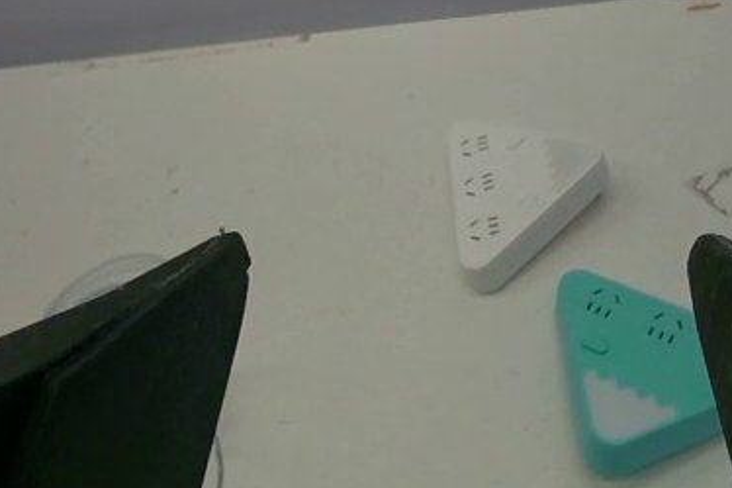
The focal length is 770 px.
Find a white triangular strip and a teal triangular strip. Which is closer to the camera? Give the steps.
White triangular strip: at (517, 198), depth ≈ 55.5 cm
Teal triangular strip: at (637, 371), depth ≈ 45.0 cm
Depths: 45.0 < 55.5
Answer: teal triangular strip
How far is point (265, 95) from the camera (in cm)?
73.3
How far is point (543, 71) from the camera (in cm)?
70.8
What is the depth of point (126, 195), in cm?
66.1
